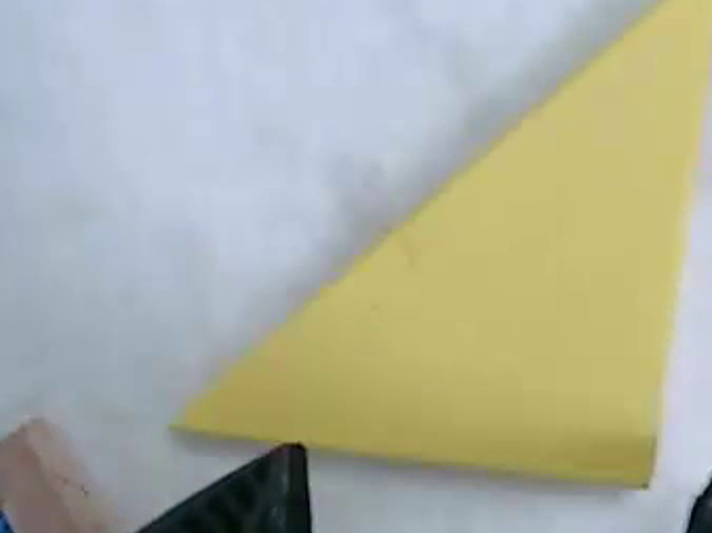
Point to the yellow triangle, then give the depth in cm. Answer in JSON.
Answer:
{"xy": [512, 333], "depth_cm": 13.7}

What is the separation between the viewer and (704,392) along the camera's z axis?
137mm

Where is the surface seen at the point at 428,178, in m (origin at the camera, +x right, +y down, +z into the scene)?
(0.011, -0.013, 0.140)

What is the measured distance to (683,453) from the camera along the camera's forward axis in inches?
5.50

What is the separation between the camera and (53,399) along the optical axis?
16.3 cm

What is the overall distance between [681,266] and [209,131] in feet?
0.23

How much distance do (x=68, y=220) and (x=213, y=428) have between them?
0.04 metres

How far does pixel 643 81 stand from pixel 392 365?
5.3 centimetres

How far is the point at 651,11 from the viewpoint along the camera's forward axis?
126mm

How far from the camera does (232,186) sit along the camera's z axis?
147mm

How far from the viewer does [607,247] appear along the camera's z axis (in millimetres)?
133

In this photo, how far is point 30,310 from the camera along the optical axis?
0.16 meters

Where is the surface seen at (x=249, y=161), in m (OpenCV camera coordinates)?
(-0.016, -0.016, 0.145)

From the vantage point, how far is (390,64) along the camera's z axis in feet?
0.45

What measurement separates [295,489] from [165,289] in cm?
4.8
